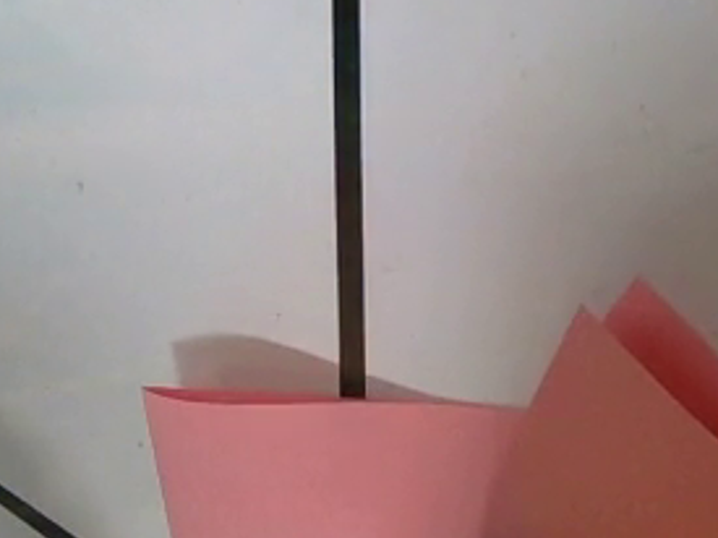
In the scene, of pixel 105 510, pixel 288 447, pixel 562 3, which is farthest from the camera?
pixel 105 510

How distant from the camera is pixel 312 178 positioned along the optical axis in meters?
0.11

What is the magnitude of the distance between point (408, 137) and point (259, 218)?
0.03 metres

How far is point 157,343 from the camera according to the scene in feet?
0.44

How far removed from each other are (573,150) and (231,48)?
46mm

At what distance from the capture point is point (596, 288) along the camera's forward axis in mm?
81

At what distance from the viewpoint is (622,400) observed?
80mm

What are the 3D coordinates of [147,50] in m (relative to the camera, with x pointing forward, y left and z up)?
(0.125, 0.025, 0.026)

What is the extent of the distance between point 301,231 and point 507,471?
0.03 meters

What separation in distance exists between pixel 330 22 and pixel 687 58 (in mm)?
39

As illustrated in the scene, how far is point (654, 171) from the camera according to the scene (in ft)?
0.25

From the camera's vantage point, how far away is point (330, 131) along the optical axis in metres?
0.10

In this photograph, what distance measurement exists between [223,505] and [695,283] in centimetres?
6.4

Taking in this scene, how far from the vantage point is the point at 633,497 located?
0.08 m

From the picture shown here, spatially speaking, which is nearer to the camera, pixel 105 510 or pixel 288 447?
pixel 288 447

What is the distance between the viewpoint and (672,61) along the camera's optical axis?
7.3cm

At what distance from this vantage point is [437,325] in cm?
9.6

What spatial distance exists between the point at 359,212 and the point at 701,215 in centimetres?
3.7

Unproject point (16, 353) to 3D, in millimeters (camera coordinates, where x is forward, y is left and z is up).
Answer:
(168, 53, -13)

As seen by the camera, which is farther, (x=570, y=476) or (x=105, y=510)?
(x=105, y=510)

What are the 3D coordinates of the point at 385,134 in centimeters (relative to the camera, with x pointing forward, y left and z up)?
(9.6, -0.3, 1.3)

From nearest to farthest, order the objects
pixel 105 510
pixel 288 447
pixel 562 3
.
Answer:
pixel 562 3 → pixel 288 447 → pixel 105 510

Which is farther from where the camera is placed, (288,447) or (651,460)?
(288,447)
